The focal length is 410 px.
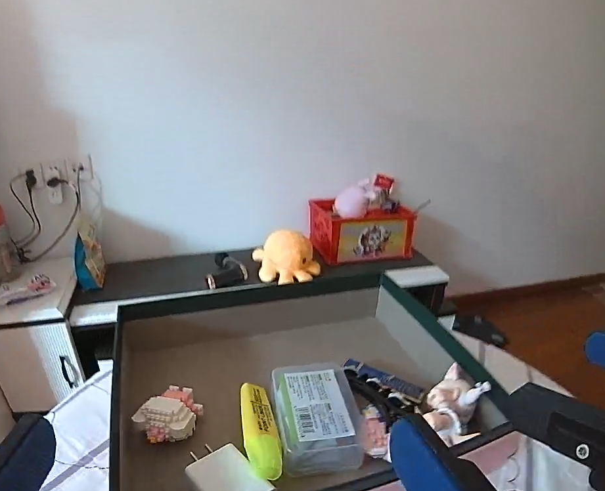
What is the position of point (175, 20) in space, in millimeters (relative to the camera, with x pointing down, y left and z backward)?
(-737, 363, -1112)

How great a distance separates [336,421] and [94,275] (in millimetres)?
1077

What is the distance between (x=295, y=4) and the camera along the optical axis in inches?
47.89

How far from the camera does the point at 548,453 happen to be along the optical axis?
0.27 m

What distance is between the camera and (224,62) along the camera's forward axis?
121.3cm

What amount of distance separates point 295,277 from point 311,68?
719 mm

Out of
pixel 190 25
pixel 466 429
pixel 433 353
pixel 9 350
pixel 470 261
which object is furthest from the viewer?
pixel 470 261

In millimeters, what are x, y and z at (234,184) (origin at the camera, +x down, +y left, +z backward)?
(-210, 226, -1364)

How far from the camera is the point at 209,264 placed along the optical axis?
1.30 metres

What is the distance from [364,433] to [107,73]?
125.5 cm

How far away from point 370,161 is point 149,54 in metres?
0.86

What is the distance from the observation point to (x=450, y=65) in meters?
1.47

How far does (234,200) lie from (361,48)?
729mm

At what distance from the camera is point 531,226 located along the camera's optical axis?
1.91m

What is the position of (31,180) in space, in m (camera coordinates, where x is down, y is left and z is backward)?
(-0.242, 0.864, -1.097)

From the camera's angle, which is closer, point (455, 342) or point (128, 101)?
point (455, 342)

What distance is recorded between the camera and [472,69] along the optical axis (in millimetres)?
1507

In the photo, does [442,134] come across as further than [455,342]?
Yes

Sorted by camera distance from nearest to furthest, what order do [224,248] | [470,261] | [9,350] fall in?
[9,350], [224,248], [470,261]

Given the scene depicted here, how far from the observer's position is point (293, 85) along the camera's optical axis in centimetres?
131.3

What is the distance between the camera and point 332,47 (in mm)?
1309

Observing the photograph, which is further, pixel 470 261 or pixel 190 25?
pixel 470 261

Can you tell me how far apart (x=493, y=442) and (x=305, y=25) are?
1.35 m
